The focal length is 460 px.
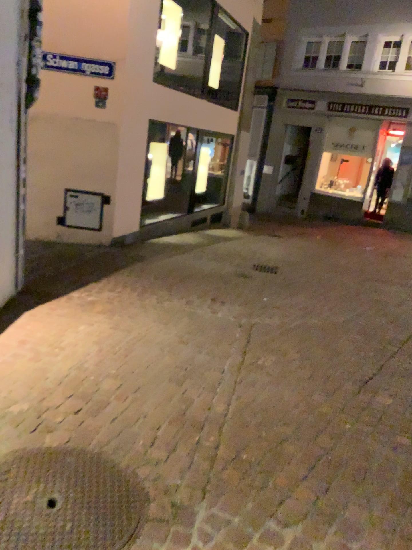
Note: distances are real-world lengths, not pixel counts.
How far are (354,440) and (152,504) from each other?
1.14 meters

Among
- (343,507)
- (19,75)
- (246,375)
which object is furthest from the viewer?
(19,75)

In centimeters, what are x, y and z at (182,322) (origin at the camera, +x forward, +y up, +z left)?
(405, -47, 20)

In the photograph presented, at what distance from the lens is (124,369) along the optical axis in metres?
2.95

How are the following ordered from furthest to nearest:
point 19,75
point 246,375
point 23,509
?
1. point 19,75
2. point 246,375
3. point 23,509

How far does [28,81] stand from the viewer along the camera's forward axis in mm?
3648

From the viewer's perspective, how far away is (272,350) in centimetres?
362

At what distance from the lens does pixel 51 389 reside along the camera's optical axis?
101 inches

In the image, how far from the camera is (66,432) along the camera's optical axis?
2.20 m

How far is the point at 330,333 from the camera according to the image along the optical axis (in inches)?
162

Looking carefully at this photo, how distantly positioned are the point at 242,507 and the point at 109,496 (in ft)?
1.75

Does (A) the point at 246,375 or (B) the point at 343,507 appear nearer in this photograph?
(B) the point at 343,507

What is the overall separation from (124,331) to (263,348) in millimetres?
1117

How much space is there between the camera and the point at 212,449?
222cm

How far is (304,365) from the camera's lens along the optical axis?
3354 millimetres

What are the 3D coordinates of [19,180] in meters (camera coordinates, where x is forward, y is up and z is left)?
(3.80, 0.73, 1.54)

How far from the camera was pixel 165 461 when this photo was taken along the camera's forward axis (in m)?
2.09

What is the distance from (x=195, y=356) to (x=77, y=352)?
83cm

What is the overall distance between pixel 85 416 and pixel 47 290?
2.35 m

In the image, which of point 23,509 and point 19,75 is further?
point 19,75

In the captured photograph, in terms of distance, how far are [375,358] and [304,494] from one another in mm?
1859

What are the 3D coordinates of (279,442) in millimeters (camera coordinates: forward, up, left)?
(2322, -878, -373)
